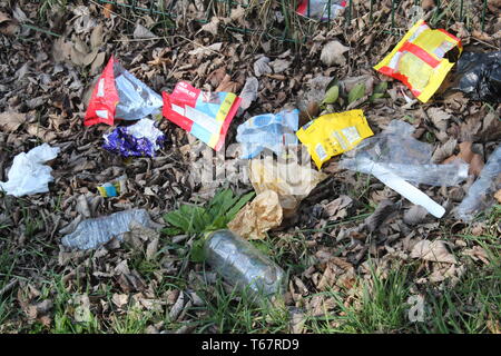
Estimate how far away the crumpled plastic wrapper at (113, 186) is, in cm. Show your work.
Endpoints: (97, 191), (126, 178)
Physical size ≈ 17.3 cm
Size in pixels = √((126 - 97)² + (191 - 178)²) = 32 px
Focal length ≈ 750 px
Depth = focal length · physical size / size in pixels = 750 · 17.3 / 32 = 405.5 cm
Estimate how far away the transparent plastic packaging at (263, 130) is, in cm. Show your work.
Endpoints: (235, 138), (299, 127)
Physical size ≈ 36.5 cm
Size in pixels = √((299 - 235)² + (138 - 127)²) = 65 px
Depth = focal length · physical size / size in pixels = 750 · 36.5 / 65 = 421.2 cm
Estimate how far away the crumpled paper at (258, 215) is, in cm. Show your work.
Endpoints: (235, 233), (277, 194)
Physical size ≈ 28.4 cm
Size in pixels = √((277 - 235)² + (233 - 194)²) = 57 px
Depth = focal length · physical size / size in pixels = 750 · 28.4 / 57 = 373.7 cm
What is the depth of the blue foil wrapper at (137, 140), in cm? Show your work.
Endpoints: (102, 137), (164, 136)
Physical size ≈ 35.8 cm
Size in pixels = √((164 - 102)² + (137 - 136)²) = 62 px
Depth = focal length · physical size / size in pixels = 750 · 35.8 / 62 = 433.1 cm
